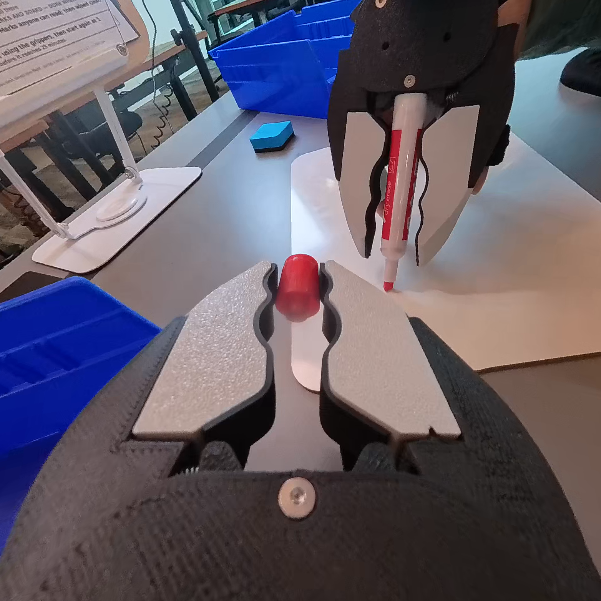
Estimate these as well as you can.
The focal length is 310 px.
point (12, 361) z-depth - 0.174 metres
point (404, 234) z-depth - 0.194 metres
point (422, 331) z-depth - 0.091 metres
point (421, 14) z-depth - 0.148 metres
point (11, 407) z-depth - 0.196 metres
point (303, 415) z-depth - 0.184 metres
